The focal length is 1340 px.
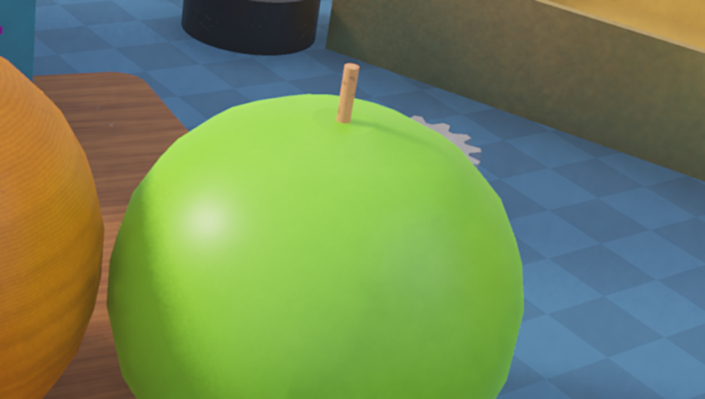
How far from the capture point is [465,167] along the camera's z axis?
236mm

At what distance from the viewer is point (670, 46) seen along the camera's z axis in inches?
15.84

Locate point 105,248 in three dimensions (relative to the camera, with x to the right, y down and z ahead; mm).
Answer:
(-59, 12, 321)

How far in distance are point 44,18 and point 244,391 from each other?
0.880ft

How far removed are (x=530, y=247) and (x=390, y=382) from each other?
14.8 centimetres

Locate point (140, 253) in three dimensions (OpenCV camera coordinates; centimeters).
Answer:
(-3.6, 0.9, 22.5)

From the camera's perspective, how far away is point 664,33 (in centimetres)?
52.6

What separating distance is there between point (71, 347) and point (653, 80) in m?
0.23

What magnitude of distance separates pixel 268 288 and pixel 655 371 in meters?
0.13

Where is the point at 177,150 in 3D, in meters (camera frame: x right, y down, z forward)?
(-0.031, -0.009, 0.236)

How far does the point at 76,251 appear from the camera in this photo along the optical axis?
0.732ft

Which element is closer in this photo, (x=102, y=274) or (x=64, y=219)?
(x=64, y=219)

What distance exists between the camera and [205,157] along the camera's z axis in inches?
8.91

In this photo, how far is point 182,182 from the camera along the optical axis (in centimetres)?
22.5

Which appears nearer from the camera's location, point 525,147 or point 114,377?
point 114,377

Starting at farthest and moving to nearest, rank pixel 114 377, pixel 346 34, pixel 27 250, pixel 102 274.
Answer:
1. pixel 346 34
2. pixel 102 274
3. pixel 114 377
4. pixel 27 250

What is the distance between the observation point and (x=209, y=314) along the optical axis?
0.701 feet

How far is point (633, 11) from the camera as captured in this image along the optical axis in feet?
1.79

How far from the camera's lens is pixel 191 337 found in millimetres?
216

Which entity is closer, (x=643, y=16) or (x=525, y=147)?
(x=525, y=147)

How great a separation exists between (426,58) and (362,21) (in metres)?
0.03

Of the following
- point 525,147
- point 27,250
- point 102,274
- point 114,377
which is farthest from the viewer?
point 525,147

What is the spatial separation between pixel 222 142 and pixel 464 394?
0.194 ft
